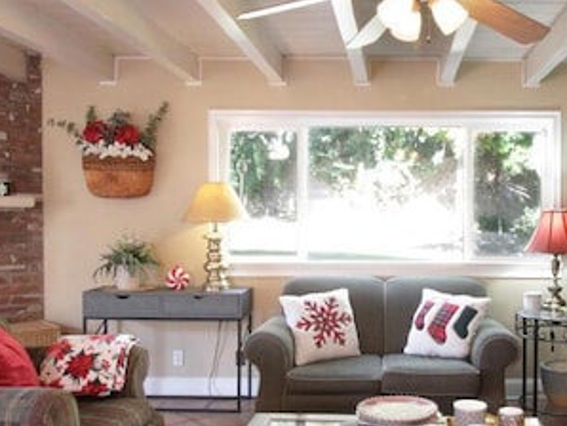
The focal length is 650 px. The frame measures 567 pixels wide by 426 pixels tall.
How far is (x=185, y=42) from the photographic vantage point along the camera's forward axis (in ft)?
14.6

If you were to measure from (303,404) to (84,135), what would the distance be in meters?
2.40

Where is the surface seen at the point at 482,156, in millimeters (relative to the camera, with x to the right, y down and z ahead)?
(1435, -401, 4563)

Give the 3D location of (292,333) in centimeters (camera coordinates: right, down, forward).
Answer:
(6, 72, 384)

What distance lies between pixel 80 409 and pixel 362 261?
2.30 meters

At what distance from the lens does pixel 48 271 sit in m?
4.87

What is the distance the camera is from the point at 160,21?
3978mm

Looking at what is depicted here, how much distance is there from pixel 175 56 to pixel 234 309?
5.40 feet

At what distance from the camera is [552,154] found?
4427mm

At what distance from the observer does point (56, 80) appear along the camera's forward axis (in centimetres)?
486

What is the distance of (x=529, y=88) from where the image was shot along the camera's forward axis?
445 cm

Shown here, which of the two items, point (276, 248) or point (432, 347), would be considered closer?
point (432, 347)

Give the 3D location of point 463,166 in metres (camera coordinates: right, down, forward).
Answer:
(1.30, -0.33, 4.57)

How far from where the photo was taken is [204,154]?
15.6 ft

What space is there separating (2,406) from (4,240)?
252cm

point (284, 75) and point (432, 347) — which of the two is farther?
point (284, 75)

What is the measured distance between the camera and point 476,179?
4.56 m

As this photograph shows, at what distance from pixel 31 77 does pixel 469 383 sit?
3.59 meters

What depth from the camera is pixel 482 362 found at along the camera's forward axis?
11.1ft

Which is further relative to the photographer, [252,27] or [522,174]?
[522,174]

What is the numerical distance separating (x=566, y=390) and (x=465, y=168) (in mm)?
1678
